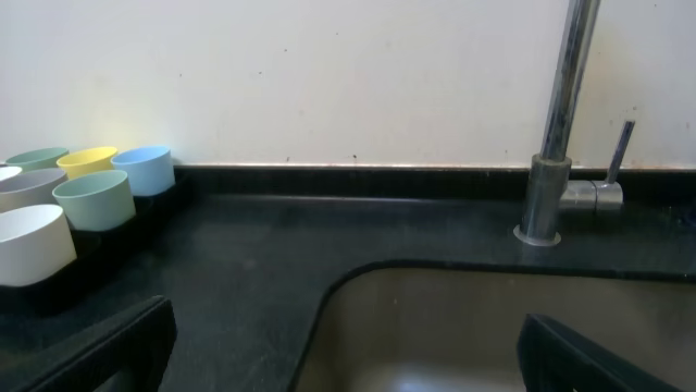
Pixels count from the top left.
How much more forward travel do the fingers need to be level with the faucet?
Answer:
Approximately 26.2 cm
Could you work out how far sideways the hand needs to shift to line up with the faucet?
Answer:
21.2 cm to the right
